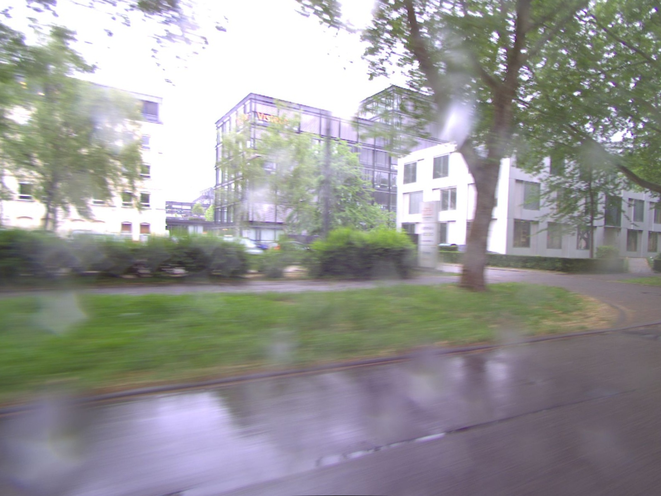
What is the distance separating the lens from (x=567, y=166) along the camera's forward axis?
2975 cm

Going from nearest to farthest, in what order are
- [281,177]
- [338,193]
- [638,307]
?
[638,307] < [281,177] < [338,193]

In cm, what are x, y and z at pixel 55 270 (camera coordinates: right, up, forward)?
(-763, -62, 1154)

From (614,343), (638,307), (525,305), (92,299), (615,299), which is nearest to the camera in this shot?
(614,343)

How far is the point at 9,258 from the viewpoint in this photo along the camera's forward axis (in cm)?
1067

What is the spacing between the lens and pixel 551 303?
1037 cm

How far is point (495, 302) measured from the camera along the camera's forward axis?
33.6ft

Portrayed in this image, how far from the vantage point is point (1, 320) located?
6522 mm

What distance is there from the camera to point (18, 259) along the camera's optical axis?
1094cm

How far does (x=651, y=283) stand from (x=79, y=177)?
99.2 ft

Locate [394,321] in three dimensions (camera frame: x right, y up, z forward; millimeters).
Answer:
(1281, -1403, 8064)

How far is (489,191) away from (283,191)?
23.5 meters

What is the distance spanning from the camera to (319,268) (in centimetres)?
1530

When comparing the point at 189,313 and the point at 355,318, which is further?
the point at 355,318

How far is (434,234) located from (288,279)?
26.2 ft

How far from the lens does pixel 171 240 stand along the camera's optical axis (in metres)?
13.1

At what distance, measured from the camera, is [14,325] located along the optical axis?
253 inches

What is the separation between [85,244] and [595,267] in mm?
26644

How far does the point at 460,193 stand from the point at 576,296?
29.4 m

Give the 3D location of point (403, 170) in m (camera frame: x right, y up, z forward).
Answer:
(8.70, 8.90, 48.39)

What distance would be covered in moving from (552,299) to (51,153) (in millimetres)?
26362

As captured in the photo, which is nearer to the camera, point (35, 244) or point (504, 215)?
point (35, 244)

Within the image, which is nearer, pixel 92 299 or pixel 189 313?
pixel 189 313
